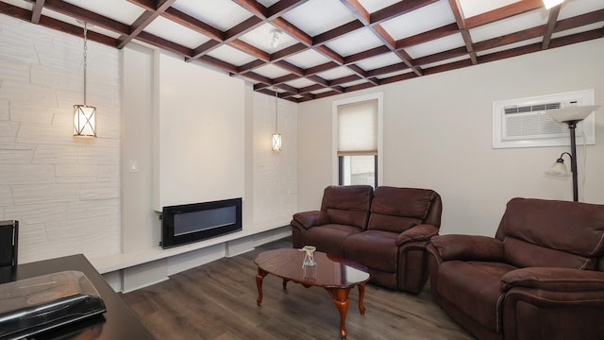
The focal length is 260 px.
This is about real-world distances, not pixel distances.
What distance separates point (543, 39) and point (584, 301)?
252 cm

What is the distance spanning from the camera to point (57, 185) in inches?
98.2

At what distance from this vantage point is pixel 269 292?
280cm

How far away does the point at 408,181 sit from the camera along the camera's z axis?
380cm

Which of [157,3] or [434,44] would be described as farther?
[434,44]

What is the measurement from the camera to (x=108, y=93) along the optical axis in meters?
2.80

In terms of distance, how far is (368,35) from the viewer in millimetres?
2746

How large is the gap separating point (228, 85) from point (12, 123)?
7.28ft

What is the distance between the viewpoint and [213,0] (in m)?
2.17

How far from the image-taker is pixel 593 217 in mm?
2029

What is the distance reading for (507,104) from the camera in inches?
120

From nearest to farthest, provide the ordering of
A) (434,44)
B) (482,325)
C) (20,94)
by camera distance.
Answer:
1. (482,325)
2. (20,94)
3. (434,44)

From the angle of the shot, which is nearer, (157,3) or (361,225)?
(157,3)

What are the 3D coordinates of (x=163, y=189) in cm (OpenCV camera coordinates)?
(-161, 22, 307)

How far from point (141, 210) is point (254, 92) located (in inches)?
98.0

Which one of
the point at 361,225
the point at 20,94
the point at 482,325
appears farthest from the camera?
the point at 361,225

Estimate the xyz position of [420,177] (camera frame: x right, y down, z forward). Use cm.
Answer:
(166, 10, 369)

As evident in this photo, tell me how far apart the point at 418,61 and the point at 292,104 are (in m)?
2.42

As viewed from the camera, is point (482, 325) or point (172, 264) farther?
point (172, 264)

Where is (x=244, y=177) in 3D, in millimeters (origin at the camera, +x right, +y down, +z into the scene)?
(-917, 114, 4238)

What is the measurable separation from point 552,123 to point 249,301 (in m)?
3.66

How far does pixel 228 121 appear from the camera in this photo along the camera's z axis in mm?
3775

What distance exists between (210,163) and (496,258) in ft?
11.0
